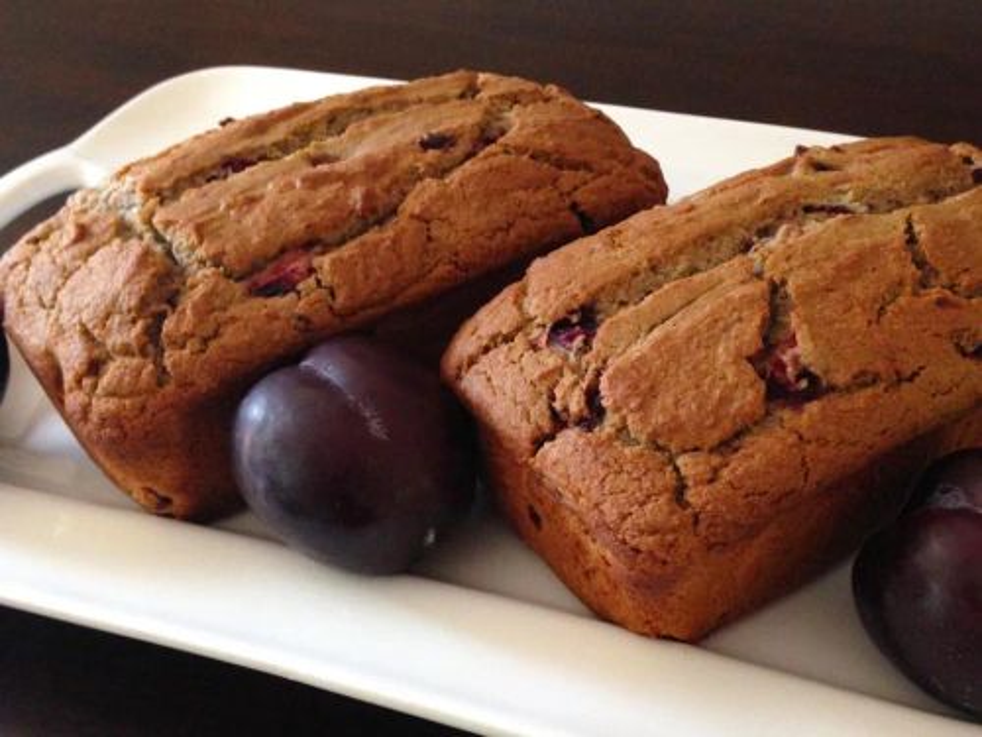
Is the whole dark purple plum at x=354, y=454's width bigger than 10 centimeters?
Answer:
No
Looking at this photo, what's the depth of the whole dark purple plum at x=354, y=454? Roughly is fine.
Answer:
42 centimeters
